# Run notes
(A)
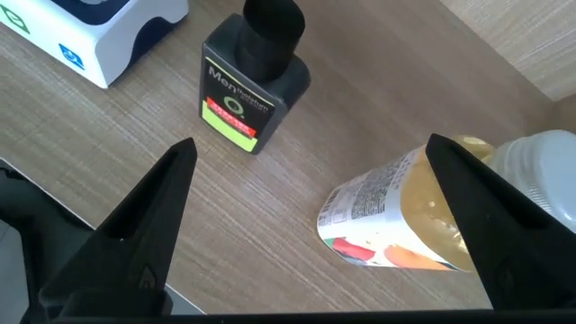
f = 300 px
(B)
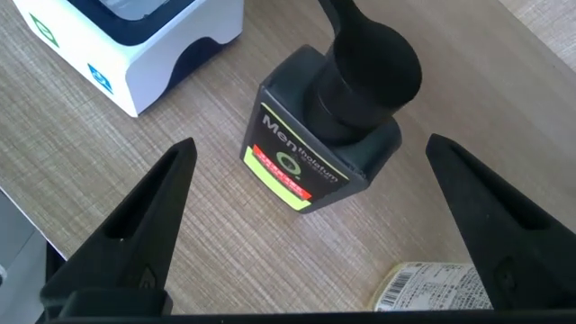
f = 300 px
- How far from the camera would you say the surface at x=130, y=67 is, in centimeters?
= 15.6
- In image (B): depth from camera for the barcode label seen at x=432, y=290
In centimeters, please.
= 15.8
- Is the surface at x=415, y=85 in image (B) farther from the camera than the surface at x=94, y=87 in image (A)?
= No
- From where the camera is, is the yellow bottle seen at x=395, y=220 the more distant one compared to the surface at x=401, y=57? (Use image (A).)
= No
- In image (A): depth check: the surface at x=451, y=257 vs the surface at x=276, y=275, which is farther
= surface at x=276, y=275
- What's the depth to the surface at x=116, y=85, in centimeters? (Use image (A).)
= 24.0
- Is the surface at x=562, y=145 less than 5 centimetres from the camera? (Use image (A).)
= No
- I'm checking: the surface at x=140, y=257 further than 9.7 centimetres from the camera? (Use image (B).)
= No
